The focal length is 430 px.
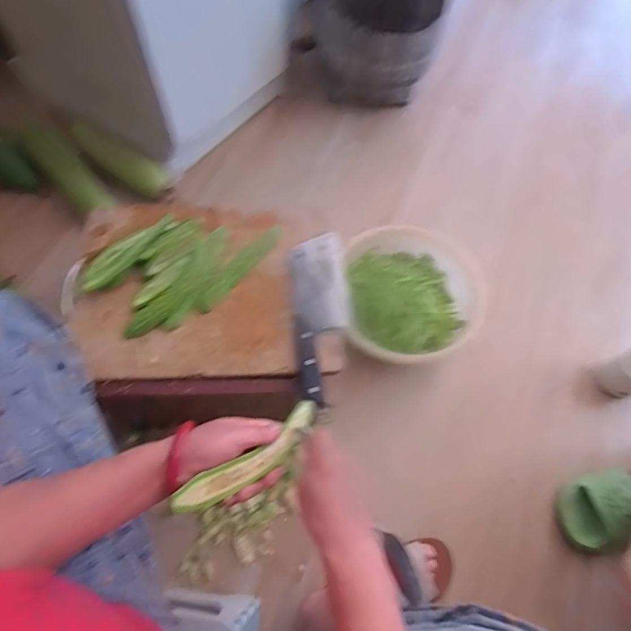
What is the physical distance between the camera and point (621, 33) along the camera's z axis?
55.21 inches

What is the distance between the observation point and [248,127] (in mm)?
1076

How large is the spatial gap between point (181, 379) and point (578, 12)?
1.682 metres

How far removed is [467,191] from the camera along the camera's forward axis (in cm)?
110.7

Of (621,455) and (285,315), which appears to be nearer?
(285,315)

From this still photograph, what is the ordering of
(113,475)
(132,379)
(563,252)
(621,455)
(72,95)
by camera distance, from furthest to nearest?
(72,95)
(563,252)
(621,455)
(132,379)
(113,475)

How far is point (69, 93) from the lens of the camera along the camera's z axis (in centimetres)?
119.6

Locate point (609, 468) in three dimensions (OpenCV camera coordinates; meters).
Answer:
(0.518, 0.269, 0.760)

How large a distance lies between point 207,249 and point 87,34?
2.678ft

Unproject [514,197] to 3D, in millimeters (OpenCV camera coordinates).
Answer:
(515, -305, 1120)

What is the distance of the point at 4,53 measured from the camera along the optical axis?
3.436 feet

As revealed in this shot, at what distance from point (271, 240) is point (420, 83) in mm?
759

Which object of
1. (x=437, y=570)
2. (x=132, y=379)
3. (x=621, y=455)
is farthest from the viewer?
(x=621, y=455)

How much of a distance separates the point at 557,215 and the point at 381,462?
0.783m

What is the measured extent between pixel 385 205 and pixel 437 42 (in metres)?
0.532

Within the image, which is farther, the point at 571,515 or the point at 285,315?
the point at 571,515

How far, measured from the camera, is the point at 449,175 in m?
1.109

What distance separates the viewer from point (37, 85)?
1.153 m

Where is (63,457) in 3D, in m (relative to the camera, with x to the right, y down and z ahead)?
(-0.258, 0.145, 0.442)

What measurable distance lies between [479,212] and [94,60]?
3.503ft

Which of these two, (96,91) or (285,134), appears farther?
(96,91)

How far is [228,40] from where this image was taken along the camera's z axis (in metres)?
1.076

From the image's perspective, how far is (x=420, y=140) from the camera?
3.659ft
